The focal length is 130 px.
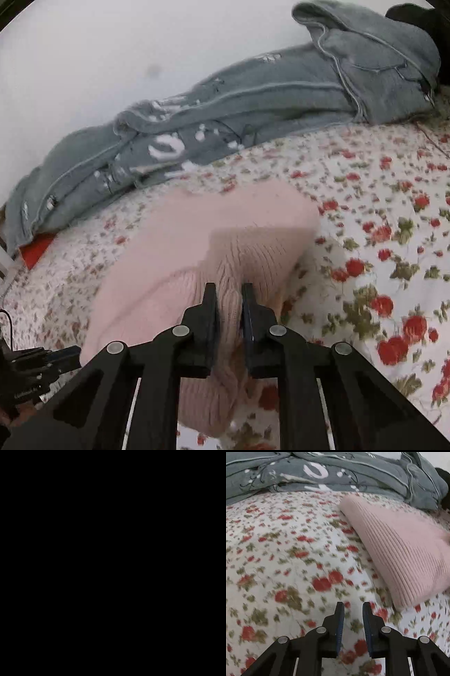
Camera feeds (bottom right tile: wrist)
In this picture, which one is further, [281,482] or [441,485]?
[441,485]

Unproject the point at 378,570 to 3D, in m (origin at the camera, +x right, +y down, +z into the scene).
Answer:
(0.058, 0.009, 0.175)

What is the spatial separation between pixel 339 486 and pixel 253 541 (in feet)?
1.24

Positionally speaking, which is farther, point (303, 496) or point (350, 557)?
point (303, 496)

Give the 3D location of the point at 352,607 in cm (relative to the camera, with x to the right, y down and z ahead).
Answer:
(1.6, 5.0, 14.0)

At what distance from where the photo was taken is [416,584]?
13.2 centimetres

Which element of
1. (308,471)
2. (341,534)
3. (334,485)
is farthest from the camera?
(334,485)

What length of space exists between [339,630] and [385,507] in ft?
1.42

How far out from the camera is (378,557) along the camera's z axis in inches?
6.78

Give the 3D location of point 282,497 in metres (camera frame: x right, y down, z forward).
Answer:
(-0.192, -0.227, 0.358)

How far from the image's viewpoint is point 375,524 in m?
0.19

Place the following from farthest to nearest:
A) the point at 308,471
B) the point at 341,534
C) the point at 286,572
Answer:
1. the point at 308,471
2. the point at 341,534
3. the point at 286,572

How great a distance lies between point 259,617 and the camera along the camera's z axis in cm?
11.6

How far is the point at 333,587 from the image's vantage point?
6.07 inches

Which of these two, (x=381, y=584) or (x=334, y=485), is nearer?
(x=381, y=584)

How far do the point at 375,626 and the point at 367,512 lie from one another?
0.641 ft

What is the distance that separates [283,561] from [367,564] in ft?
0.41

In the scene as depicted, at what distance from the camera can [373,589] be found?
159mm

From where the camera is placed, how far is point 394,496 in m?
0.51

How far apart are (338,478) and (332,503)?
0.501 ft

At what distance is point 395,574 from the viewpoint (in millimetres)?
148

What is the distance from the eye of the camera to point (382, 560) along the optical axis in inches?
6.53

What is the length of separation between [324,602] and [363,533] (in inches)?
5.20
